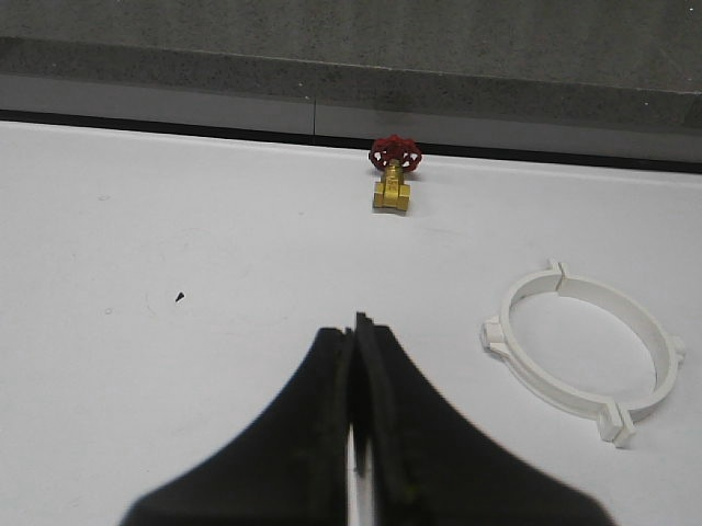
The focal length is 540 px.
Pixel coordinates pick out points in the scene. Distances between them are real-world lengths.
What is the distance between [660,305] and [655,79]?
230mm

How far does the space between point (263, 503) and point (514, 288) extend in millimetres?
391

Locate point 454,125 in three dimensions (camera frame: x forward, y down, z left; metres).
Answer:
(0.569, -0.120, -0.108)

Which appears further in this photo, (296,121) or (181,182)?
(296,121)

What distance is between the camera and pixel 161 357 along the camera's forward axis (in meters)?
0.382

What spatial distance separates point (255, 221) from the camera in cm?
49.4

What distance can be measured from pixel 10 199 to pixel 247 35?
10.87 inches

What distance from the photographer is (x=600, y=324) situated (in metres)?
0.429

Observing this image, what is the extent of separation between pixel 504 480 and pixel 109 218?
48.6cm

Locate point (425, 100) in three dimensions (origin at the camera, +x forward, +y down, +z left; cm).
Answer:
(54.6, -14.0, -7.4)

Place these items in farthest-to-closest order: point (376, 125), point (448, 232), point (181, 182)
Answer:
point (376, 125) → point (181, 182) → point (448, 232)

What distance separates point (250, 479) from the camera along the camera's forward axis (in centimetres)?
6.3

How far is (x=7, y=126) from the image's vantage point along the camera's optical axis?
1.916 feet

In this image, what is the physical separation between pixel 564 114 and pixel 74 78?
19.69 inches

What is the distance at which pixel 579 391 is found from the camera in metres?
0.359

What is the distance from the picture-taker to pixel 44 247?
1.495 feet

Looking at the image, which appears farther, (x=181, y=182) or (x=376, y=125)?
(x=376, y=125)

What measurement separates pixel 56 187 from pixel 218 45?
207mm

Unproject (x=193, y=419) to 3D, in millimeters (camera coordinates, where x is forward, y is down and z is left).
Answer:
(349, 117, 102)

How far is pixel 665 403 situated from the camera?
1.244 ft

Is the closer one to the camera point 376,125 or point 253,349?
point 253,349

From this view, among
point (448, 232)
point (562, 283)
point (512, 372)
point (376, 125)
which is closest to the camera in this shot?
point (512, 372)

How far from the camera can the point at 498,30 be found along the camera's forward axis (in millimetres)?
608
